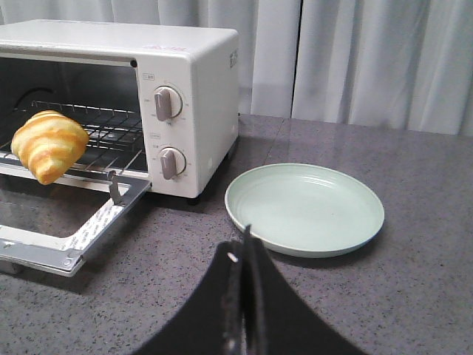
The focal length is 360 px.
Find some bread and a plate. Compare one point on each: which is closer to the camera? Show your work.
Bread: at (52, 140), depth ≈ 41.1 cm
Plate: at (307, 211), depth ≈ 48.2 cm
Compare the depths: 41.1 < 48.2
Closer: bread
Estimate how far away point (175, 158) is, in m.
0.435
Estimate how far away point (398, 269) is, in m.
0.396
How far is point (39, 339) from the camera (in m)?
0.315
